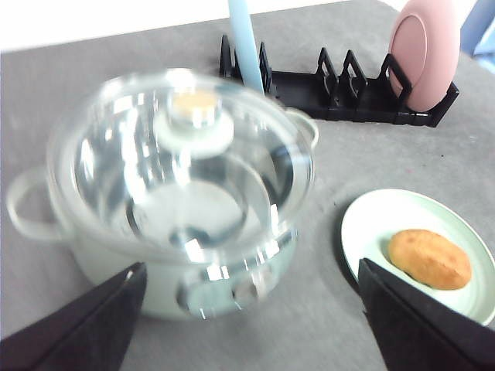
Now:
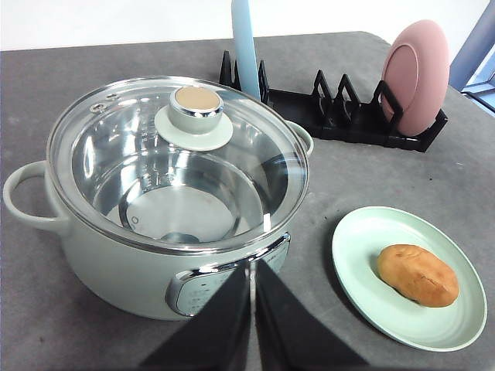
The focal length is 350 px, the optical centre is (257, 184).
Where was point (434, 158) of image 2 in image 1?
[446, 133]
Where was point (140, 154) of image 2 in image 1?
[142, 154]
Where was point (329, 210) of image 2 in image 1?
[338, 196]
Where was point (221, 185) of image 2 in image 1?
[227, 178]
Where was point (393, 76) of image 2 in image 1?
[400, 49]
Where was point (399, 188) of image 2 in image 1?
[409, 167]
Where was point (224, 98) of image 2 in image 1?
[224, 94]
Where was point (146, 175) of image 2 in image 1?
[150, 174]
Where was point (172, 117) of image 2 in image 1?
[170, 121]
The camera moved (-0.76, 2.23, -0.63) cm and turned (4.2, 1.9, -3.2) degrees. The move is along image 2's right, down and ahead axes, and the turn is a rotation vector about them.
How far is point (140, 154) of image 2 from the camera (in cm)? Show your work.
In image 1: (142, 154)
Lens distortion: small
Corrected for the turn = (142, 154) rotated by (-4.2, -1.9, 3.2) degrees = (131, 173)
Parallax in y = 173 - 154 = 19 px
Pixels from centre = 173 - 184 = -11 px
Depth = (focal length * move down - pixels from centre * move ahead) / parallax = (350 * 2.23 - (-11) * (-0.63)) / 19 = (780.5 - 6.93) / 19 = 773.57 / 19 = 40.7 cm
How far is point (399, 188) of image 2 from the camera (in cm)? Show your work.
In image 1: (409, 167)
Lens distortion: small
Corrected for the turn = (409, 167) rotated by (-4.2, -1.9, 3.2) degrees = (395, 201)
Parallax in y = 201 - 188 = 13 px
Pixels from centre = 201 - 184 = 17 px
Depth = (focal length * move down - pixels from centre * move ahead) / parallax = (350 * 2.23 - 17 * (-0.63)) / 13 = (780.5 - (-10.71)) / 13 = 791.21 / 13 = 60.9 cm
